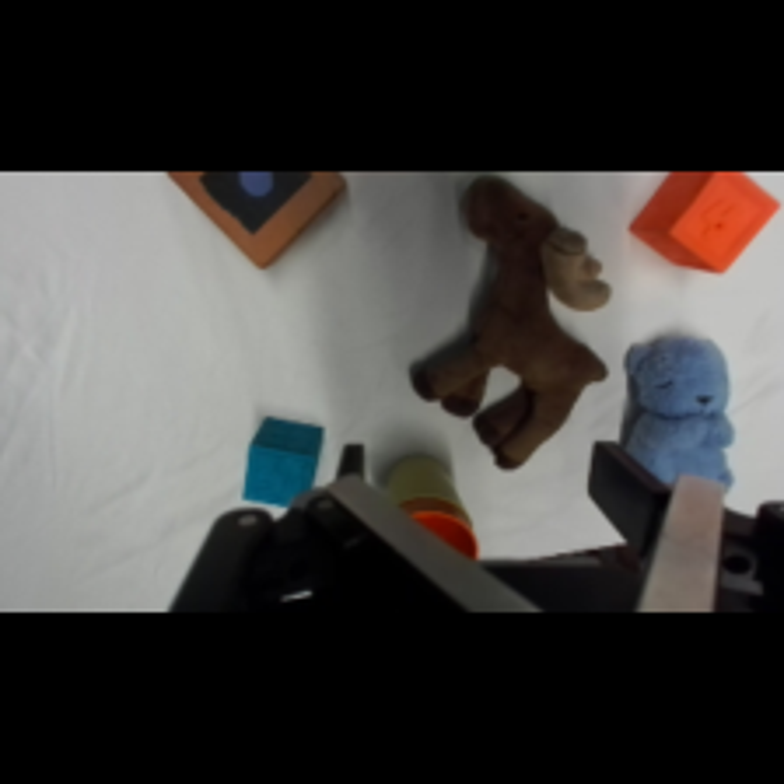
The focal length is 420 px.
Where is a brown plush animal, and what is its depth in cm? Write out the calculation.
Location: (516, 323)
Opposite edges: (431, 401), (576, 234)
Size in the image = √((576 - 431)² + (401 - 234)²) = 221 px
Actual size ≈ 16.4 cm
Distance from the camera = focal length · actual size / size in the image = 420 · 16.4 / 221 = 31.2 cm
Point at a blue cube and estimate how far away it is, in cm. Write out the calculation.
Location: (285, 460)
Opposite edges: (274, 502), (290, 423)
Size in the image = √((290 - 274)² + (502 - 423)²) = 81 px
Actual size ≈ 7.0 cm
Distance from the camera = focal length · actual size / size in the image = 420 · 7.0 / 81 = 36.3 cm
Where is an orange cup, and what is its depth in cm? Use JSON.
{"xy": [428, 498], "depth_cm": 33.3}
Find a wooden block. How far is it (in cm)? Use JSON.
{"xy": [260, 201], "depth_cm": 29.2}
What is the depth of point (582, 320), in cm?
36.6
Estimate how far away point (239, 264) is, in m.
0.342
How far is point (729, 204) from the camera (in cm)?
28.9
